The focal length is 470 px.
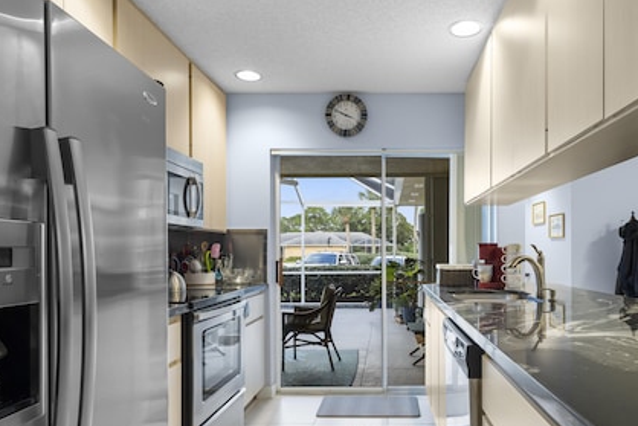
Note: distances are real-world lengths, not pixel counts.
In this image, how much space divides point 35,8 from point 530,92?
5.40ft

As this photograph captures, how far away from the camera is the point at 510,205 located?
391cm

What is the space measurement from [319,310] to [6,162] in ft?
11.8

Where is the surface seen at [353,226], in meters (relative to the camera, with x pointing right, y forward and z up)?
(0.33, 4.37, -0.13)

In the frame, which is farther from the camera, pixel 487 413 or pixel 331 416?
pixel 331 416

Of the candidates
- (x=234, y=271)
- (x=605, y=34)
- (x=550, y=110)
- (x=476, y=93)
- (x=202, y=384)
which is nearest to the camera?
(x=605, y=34)

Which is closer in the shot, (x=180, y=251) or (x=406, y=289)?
(x=180, y=251)

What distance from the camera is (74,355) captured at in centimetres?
101

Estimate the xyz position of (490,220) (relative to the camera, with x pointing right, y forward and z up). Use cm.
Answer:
(150, 397, -7)

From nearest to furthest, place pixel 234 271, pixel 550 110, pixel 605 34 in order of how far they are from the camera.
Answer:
pixel 605 34
pixel 550 110
pixel 234 271

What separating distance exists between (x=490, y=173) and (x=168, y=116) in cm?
188

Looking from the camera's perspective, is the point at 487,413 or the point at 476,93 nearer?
the point at 487,413

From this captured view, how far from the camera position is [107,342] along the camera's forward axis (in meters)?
1.22

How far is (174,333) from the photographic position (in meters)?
2.32

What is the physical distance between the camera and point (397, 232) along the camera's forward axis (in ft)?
13.5

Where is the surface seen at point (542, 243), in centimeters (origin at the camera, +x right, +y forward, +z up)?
(229, 457, -31)

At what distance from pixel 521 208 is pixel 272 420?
2839 mm

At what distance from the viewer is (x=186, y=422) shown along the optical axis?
237 centimetres

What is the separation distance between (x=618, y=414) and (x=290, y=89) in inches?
141

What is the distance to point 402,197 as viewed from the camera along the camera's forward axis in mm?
4163

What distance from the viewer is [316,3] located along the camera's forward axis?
2.52 metres

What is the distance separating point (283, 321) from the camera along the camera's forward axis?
4.41m

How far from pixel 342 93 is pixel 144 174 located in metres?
2.75
